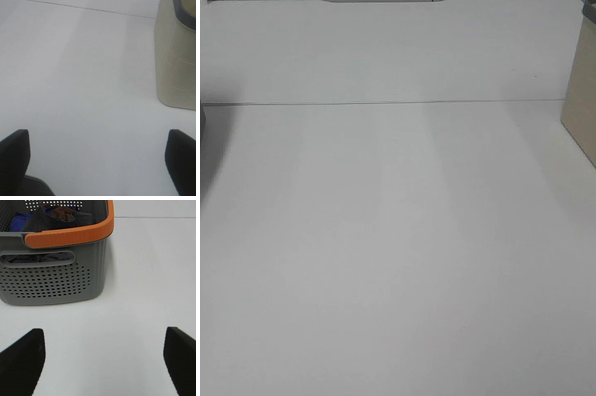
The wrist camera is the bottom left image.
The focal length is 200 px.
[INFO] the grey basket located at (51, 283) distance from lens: 38.7 centimetres
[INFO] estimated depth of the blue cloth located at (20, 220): 52.9 centimetres
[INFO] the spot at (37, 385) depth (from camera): 34.7 centimetres
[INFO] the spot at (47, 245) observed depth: 30.4 centimetres
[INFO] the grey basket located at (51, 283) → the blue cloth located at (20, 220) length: 25.3 centimetres
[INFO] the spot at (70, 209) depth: 57.3 centimetres
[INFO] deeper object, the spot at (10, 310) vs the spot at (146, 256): The spot at (146, 256)
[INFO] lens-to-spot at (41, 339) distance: 11.6 centimetres
